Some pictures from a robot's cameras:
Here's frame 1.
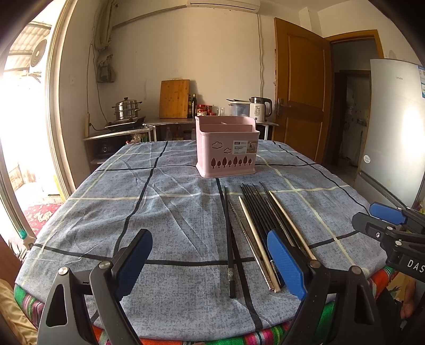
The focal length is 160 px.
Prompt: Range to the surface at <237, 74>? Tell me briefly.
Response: Approximately 148.3 cm.

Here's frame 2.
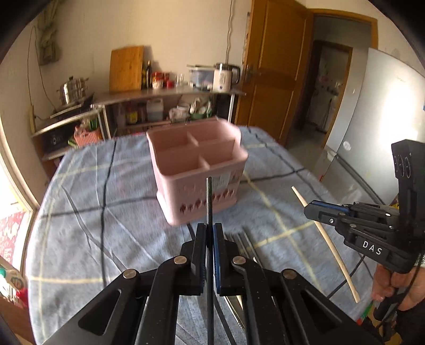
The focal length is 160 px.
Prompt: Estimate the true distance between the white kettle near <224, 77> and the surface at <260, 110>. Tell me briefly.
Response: ~57.3 cm

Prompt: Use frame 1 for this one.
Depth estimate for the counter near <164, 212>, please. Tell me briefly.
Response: 26.5 cm, roughly.

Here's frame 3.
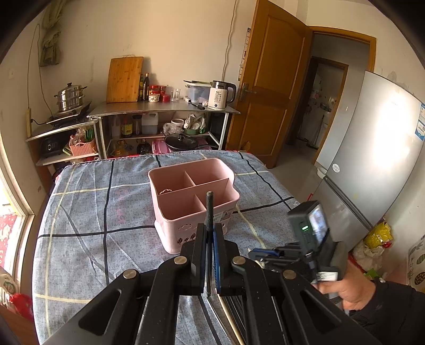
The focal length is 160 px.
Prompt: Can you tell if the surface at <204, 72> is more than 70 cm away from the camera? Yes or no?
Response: Yes

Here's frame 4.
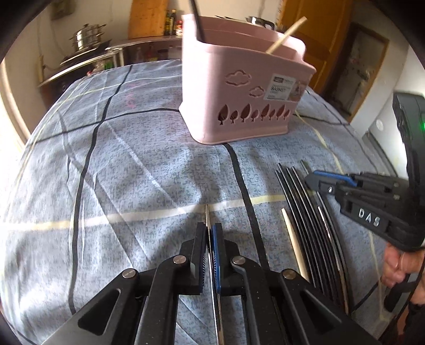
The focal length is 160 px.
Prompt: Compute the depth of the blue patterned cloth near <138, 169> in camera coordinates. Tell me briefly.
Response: I'd say 14.7 cm.

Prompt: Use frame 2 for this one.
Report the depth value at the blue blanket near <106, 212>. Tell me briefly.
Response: About 27.4 cm from the camera.

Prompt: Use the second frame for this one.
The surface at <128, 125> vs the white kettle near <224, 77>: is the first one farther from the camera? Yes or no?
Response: Yes

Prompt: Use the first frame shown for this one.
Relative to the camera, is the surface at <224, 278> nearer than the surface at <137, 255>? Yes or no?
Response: No

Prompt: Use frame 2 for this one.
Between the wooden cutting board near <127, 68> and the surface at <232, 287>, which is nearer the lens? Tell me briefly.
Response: The surface at <232, 287> is nearer the lens.

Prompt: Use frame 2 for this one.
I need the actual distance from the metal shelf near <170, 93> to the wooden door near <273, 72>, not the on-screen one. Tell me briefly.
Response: That's roughly 98.7 cm.

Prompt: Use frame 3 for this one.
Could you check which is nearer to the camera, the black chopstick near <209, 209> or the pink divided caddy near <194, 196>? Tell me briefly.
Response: The black chopstick, I think.

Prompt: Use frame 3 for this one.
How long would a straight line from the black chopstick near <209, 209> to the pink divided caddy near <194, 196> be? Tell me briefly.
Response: It's about 17.1 cm.

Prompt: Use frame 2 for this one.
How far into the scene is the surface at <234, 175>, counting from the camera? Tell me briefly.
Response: 27.4 cm from the camera.

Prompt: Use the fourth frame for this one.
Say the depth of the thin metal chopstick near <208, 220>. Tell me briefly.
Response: It's roughly 12.9 cm from the lens.

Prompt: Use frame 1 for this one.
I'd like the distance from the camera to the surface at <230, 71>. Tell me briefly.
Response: Estimated at 146.4 cm.

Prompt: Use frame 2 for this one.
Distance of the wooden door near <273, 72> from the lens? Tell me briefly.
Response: Somewhere near 117.9 cm.

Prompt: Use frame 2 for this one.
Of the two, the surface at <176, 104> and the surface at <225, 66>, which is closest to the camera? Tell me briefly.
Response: The surface at <225, 66> is closer to the camera.

